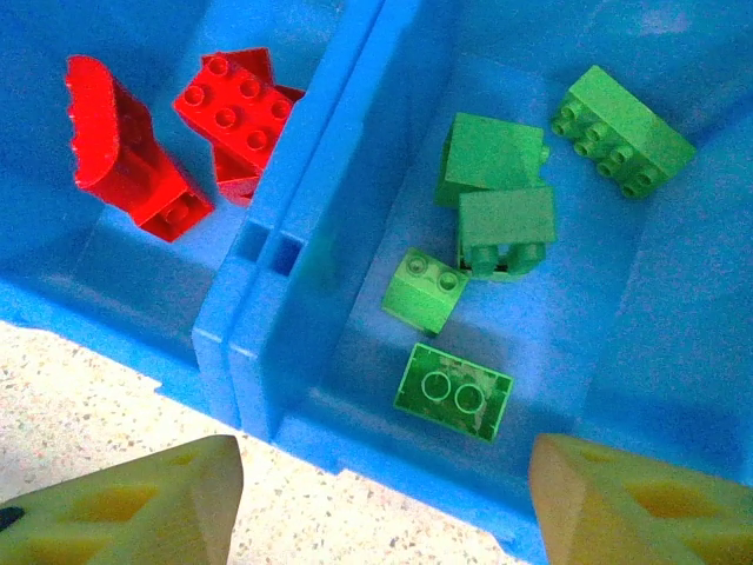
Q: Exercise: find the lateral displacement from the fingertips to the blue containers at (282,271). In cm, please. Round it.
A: Something like 3cm to the left.
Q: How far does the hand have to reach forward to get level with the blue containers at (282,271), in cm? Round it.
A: Something like 6cm.
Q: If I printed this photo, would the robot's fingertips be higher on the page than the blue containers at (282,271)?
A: No.
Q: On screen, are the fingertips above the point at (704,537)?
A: Yes.
